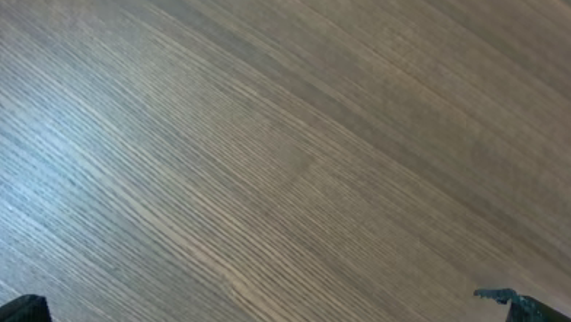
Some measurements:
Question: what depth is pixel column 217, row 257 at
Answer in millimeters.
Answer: 269 millimeters

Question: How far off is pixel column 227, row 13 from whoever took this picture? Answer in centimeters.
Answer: 32.4 centimeters

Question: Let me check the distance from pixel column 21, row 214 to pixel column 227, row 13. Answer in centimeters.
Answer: 18.1 centimeters

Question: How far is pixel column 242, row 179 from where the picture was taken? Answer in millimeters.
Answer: 288 millimeters

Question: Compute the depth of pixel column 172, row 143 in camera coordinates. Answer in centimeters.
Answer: 28.4 centimeters

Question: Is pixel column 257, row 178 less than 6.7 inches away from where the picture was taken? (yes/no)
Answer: no

